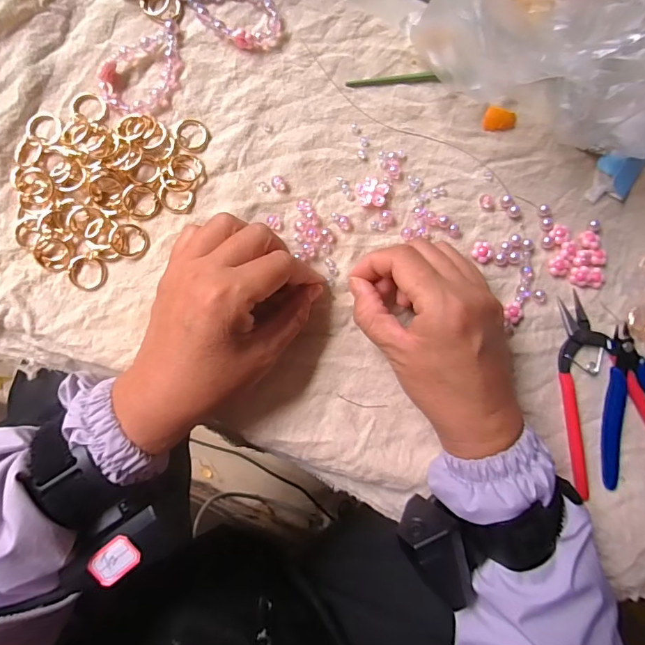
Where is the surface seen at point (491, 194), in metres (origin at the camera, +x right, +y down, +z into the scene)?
(0.130, -0.099, 0.311)

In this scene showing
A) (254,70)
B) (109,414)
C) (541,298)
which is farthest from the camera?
(541,298)

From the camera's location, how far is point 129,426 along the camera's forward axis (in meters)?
0.25

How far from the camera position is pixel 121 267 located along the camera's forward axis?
0.930 feet

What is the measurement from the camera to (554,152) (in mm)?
315

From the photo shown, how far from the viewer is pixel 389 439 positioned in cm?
31.4

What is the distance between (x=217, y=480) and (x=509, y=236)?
0.69 m

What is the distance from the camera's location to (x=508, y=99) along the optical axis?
1.000ft

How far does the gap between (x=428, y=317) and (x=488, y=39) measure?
16.4 cm

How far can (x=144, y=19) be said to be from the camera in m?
0.27

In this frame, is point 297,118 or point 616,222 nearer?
point 297,118

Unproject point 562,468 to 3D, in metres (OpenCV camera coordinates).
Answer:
(0.184, 0.109, 0.335)

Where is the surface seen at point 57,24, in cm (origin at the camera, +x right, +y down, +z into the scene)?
(-17.9, -20.1, 26.4)

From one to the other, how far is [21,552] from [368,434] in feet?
0.67

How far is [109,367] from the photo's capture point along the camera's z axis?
0.944ft

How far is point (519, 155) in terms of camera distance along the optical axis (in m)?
0.31

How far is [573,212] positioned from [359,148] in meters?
0.18

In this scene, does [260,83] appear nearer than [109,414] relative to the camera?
No

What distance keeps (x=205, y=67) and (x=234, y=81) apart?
0.072 ft

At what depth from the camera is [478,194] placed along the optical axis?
1.019 ft

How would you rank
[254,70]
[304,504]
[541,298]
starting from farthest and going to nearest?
[304,504] > [541,298] > [254,70]

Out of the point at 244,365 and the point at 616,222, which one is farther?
the point at 616,222

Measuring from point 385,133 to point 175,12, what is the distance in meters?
0.17
